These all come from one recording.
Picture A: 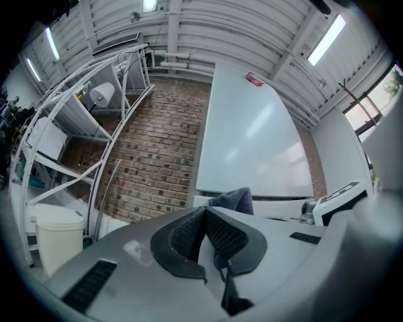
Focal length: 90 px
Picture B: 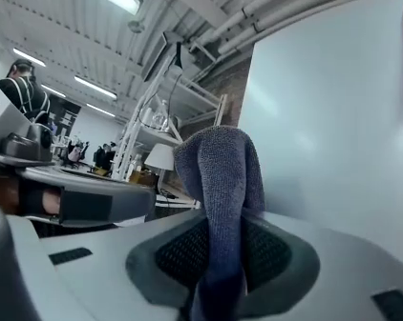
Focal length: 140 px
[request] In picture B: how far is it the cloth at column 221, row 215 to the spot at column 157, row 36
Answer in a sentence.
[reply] The Euclidean distance from the cloth at column 221, row 215 to the spot at column 157, row 36 measures 243.3 cm.
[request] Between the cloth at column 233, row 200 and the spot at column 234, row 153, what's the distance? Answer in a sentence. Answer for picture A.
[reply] The cloth at column 233, row 200 and the spot at column 234, row 153 sit about 12.4 cm from each other.
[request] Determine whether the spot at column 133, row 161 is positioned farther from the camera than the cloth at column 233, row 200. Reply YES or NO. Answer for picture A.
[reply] YES
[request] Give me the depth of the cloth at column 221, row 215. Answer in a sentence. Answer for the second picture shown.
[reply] The distance between the camera and the cloth at column 221, row 215 comes out to 8.9 cm.
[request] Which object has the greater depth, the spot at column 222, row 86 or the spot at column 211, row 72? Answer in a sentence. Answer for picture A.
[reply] For the spot at column 222, row 86 versus the spot at column 211, row 72, the deeper object is the spot at column 211, row 72.
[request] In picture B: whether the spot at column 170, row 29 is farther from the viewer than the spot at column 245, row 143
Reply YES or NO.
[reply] YES
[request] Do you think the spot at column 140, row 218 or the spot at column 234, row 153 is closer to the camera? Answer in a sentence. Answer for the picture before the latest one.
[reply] Between the spot at column 140, row 218 and the spot at column 234, row 153, the one closer to the camera is the spot at column 234, row 153.
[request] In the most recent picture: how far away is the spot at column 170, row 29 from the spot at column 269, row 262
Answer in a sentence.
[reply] The real-world distance between the spot at column 269, row 262 and the spot at column 170, row 29 is approximately 228.5 cm.
